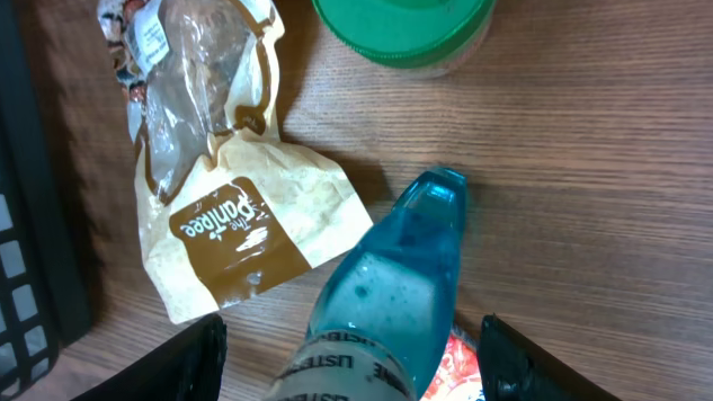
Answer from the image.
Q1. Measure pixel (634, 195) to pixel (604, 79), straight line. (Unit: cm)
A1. Approximately 6.1cm

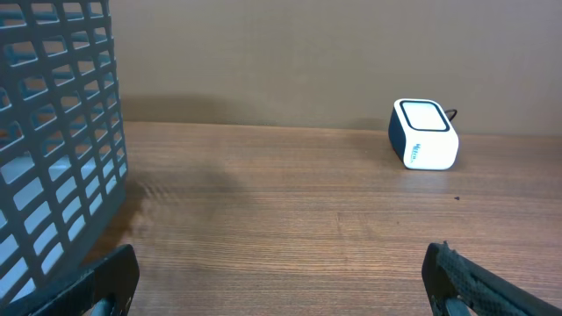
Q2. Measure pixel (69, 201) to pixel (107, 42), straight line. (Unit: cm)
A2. Approximately 16.8cm

